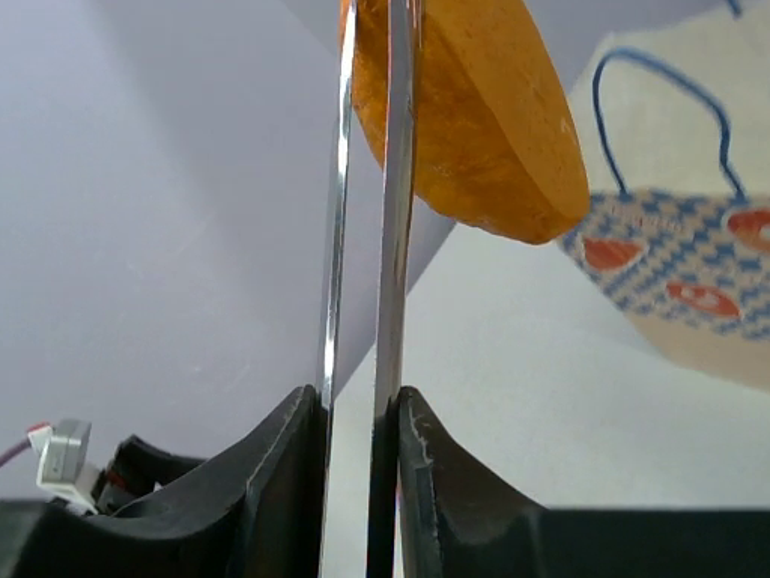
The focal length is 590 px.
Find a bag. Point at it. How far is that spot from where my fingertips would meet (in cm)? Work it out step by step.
Where the fingertips would meet: pixel (357, 396), depth ≈ 14.9 cm
Bag: pixel (740, 283), depth ≈ 37.4 cm
Forward = object depth - fingertip depth = 37.4 - 14.9 = 22.5 cm
Right of the fingertips ≈ 23.6 cm
Down from the fingertips ≈ -4.7 cm
Total distance = sqrt(forward^2 + right^2 + down^2) = sqrt(22.5^2 + 23.6^2 + (-4.7)^2) = 32.9 cm
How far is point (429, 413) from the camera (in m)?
0.121
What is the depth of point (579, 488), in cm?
58.8
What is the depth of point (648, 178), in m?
0.352
